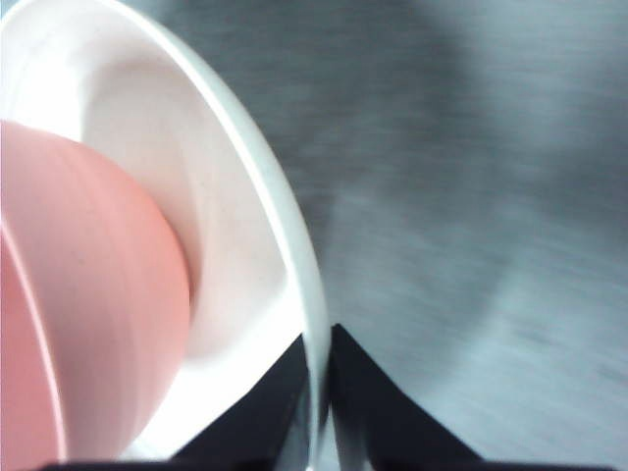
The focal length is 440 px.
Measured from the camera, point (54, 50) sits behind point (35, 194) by 2 inches.
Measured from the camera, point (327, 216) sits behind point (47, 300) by 3 inches.
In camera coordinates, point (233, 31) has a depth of 7 inches.
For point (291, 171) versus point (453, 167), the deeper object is point (291, 171).
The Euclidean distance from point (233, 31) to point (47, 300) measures 6 inches.
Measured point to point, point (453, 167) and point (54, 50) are 6 inches apart.
